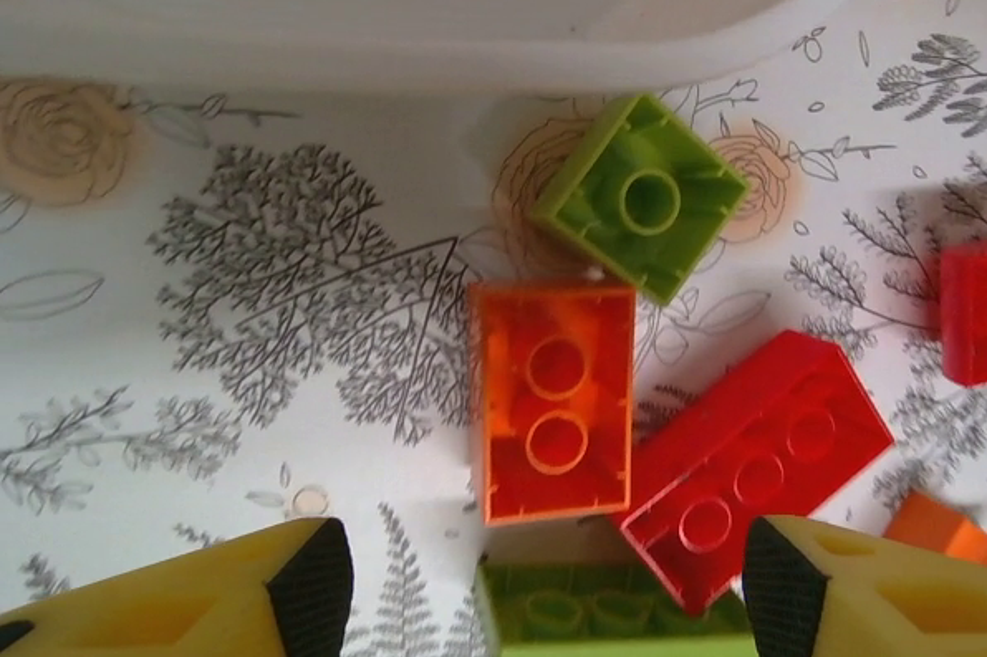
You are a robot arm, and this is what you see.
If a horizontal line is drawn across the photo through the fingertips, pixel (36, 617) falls below it.
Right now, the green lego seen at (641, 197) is 3 inches from the gripper tips.
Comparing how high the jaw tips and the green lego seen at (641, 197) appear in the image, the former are lower.
